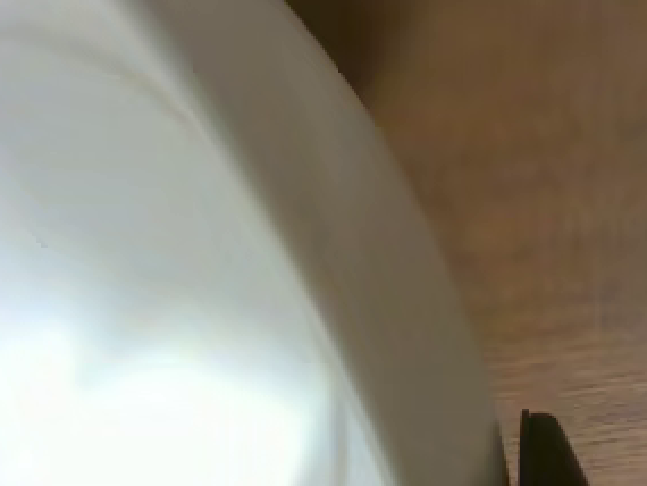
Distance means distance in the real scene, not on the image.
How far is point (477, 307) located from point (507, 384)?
0.067ft

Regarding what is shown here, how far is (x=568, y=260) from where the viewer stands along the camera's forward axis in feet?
0.540

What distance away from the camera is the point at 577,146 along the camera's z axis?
15.8 centimetres

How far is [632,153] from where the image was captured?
0.503 ft

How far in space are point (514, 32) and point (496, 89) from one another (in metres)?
0.013

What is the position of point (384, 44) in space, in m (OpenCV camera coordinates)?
(0.014, -0.046, 0.170)

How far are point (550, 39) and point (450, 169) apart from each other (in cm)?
3.8

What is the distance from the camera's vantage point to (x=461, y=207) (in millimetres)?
172

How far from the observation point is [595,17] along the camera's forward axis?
150 millimetres

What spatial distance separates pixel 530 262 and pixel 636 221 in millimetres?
26

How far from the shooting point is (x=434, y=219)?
0.574 feet

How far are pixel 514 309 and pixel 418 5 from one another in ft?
0.245

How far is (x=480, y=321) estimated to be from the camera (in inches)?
6.95

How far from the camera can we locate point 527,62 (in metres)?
0.158

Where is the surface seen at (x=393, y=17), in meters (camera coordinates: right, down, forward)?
(0.016, -0.052, 0.168)

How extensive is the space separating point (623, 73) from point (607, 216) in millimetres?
32

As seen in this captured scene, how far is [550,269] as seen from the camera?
0.167m

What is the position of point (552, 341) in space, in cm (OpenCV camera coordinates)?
(5.4, 2.4, 17.1)
